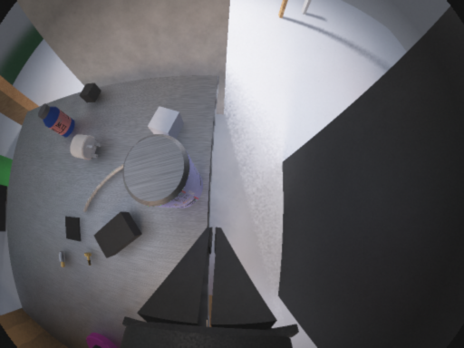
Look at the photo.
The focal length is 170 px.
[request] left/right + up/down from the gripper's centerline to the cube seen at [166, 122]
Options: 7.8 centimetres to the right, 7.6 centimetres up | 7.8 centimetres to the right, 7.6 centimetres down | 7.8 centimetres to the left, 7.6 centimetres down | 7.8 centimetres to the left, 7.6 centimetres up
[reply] 7.8 centimetres to the left, 7.6 centimetres up
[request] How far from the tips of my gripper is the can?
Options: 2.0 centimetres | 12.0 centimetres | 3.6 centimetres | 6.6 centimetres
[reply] 6.6 centimetres
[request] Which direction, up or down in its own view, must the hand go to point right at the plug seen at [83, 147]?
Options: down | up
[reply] up
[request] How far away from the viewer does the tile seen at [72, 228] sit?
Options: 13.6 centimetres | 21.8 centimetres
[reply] 21.8 centimetres
